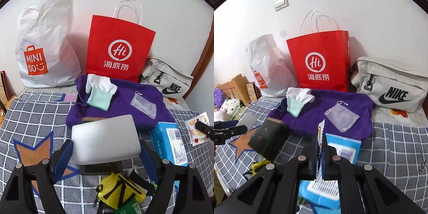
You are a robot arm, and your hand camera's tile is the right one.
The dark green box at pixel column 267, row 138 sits 24.1 centimetres from the camera.
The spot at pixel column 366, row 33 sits 31.3 centimetres from the camera.
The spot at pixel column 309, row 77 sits 42.8 centimetres from the camera.
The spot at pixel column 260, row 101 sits 50.1 centimetres from the camera.
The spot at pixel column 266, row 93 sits 49.7 centimetres from the camera.
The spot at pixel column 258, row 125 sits 36.7 centimetres from the camera.
